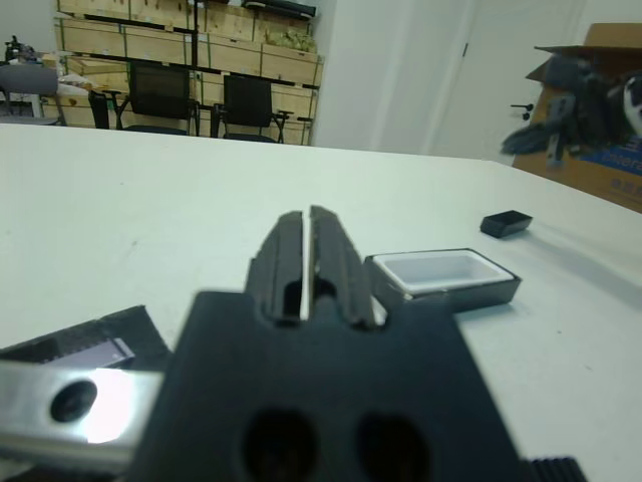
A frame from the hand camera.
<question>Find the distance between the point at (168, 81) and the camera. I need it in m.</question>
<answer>About 2.1 metres.</answer>
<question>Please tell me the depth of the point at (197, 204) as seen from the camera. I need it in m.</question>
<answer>About 0.3 metres.</answer>
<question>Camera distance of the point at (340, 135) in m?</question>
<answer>About 2.4 metres.</answer>
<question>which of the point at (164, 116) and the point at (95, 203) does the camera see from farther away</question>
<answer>The point at (164, 116).</answer>
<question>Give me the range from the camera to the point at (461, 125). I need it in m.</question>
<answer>About 2.4 metres.</answer>
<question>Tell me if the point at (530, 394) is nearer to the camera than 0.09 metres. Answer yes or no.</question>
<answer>No.</answer>
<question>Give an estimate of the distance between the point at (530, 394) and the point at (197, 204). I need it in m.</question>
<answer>About 0.3 metres.</answer>
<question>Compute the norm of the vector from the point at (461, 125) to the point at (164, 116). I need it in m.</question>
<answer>About 2.3 metres.</answer>
